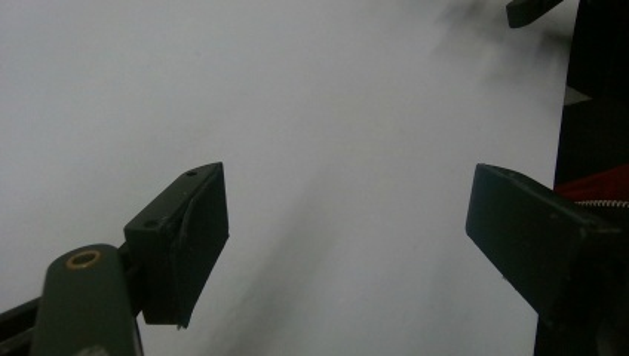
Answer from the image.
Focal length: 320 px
Tell me how far into the scene the spot at column 506, row 94 sits, measured from the camera. [centimetres] No need to be exact. Say it as you would aloud. Answer: Twenty-six centimetres
Tell me how far into the scene the spot at column 178, row 275 sits, measured from the camera. [centimetres] No need to be exact. Say it as you would aloud. Answer: Seven centimetres
Tell me how far into the scene the spot at column 239, row 68 sits, measured from the camera. [centimetres] No need to be exact. Say it as you would aloud. Answer: Twenty-two centimetres
Tell me how far into the scene the spot at column 379, row 180 sits, measured from the camera. [centimetres] No need to be exact. Say it as you would aloud. Answer: Nineteen centimetres
Tell me how far into the scene the spot at column 187, row 28 sits, measured from the camera. [centimetres] No need to be exact. Say it as you would aloud. Answer: Twenty-three centimetres
Tell me how far into the scene the spot at column 419, row 109 sits, measured from the camera. [centimetres] No need to be exact. Say it as you would aloud. Answer: Twenty-three centimetres
